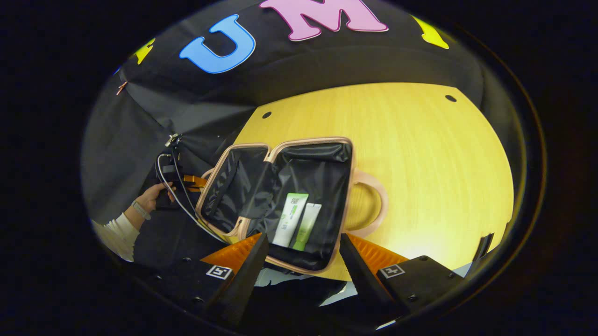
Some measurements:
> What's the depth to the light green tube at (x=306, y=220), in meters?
0.296
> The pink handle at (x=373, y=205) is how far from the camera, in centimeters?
29.1
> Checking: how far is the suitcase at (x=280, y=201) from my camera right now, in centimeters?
38.0
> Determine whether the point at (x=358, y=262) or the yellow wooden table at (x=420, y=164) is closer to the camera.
point at (x=358, y=262)
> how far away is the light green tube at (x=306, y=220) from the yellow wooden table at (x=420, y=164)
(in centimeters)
32.1
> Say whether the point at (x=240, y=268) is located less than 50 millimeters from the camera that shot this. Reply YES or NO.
NO.
